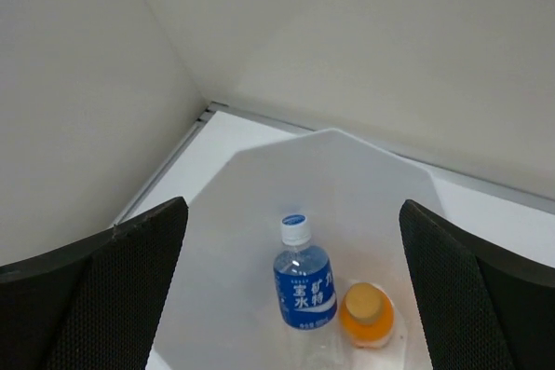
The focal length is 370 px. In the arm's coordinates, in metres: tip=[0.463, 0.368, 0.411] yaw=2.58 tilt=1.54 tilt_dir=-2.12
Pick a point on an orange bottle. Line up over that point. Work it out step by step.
Orange bottle: pixel (367, 316)
Where the gripper would land: (370, 367)
Error right in the picture ≈ 0.008 m
Error up in the picture ≈ 0.034 m
Picture right, in the arm's axes = (cos(yaw), sin(yaw)) = (cos(2.58), sin(2.58)) = (-0.846, 0.533)
Picture up, in the arm's axes = (-sin(yaw), cos(yaw)) = (-0.533, -0.846)
Move = error right × picture right + error up × picture up = 0.008 × (-0.846, 0.533) + 0.034 × (-0.533, -0.846) = (-0.025, -0.025) m
Goal = tip + move = (0.463, 0.368) + (-0.025, -0.025) = (0.438, 0.343) m
Distance to move = √((-0.025)² + (-0.025)²) = 0.035 m
Already lined up (within 0.02 m)? 0.035 ≥ 0.02, so no
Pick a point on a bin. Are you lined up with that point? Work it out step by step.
Bin: pixel (220, 333)
Where the gripper would land: (370, 367)
Error right in the picture ≈ -0.115 m
Error up in the picture ≈ 0.001 m
Picture right, in the arm's axes = (cos(yaw), sin(yaw)) = (cos(2.58), sin(2.58)) = (-0.846, 0.533)
Picture up, in the arm's axes = (-sin(yaw), cos(yaw)) = (-0.533, -0.846)
Move = error right × picture right + error up × picture up = -0.115 × (-0.846, 0.533) + 0.001 × (-0.533, -0.846) = (0.097, -0.062) m
Goal = tip + move = (0.463, 0.368) + (0.097, -0.062) = (0.560, 0.306) m
Distance to move = √(0.097² + (-0.062)²) = 0.115 m
Lined up (within 0.02 m)? 0.115 ≥ 0.02, so no
